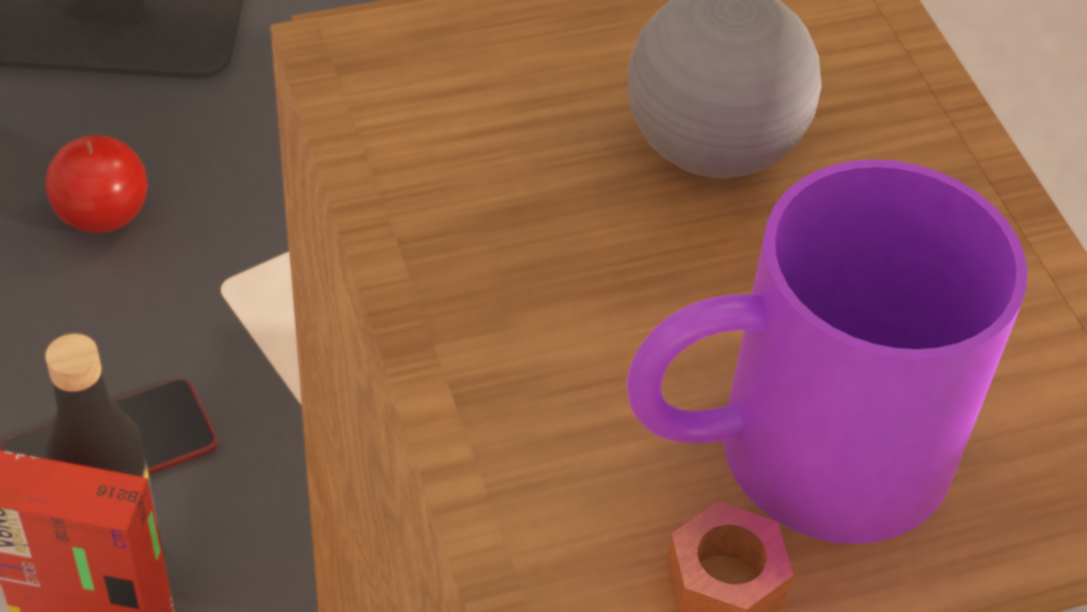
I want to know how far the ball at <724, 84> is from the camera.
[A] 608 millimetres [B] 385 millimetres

A

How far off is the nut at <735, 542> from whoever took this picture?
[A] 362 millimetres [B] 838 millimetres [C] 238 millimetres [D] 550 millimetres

D

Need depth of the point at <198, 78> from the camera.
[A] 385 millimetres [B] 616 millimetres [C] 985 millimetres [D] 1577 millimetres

D

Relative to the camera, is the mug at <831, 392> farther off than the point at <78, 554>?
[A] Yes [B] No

B

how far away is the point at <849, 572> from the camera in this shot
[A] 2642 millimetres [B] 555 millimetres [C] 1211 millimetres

B

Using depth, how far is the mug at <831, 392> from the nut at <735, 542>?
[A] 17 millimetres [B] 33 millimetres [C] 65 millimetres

C

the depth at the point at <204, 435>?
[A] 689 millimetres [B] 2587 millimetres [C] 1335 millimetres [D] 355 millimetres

C

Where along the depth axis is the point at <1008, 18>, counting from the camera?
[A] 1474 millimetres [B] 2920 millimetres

B

